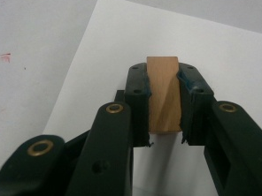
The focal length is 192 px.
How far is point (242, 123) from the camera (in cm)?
6.8
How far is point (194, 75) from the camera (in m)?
0.093
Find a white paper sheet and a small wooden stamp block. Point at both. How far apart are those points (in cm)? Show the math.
White paper sheet: at (238, 75), depth ≈ 11.3 cm
Small wooden stamp block: at (163, 97), depth ≈ 9.7 cm
Offset in the image plane ≈ 4.8 cm
Depth offset = 11.3 - 9.7 = 1.6 cm
Distance = sqrt(offset in the image plane^2 + depth offset^2) = sqrt(4.8^2 + 1.6^2) = 5.1 cm
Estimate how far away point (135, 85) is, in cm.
8.6
